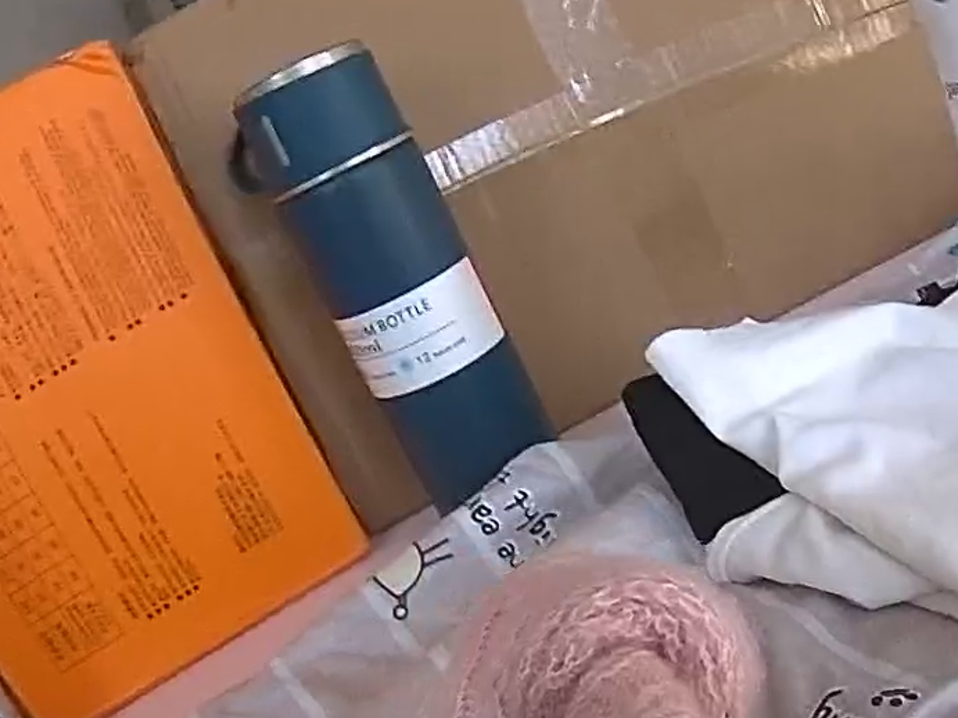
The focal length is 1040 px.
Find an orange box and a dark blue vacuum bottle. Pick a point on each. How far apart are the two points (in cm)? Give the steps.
Orange box: at (24, 327), depth ~ 40.5 cm
Dark blue vacuum bottle: at (332, 146), depth ~ 37.5 cm
Offset in the image plane ~ 16.4 cm
Depth offset = 40.5 - 37.5 = 3.0 cm
Straight-line distance = sqrt(offset in the image plane**2 + depth offset**2) = sqrt(16.4**2 + 3.0**2) = 16.7 cm
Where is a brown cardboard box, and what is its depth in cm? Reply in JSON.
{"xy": [763, 185], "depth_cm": 53.2}
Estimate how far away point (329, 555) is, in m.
0.485
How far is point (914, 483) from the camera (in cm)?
29.5
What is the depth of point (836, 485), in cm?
30.1
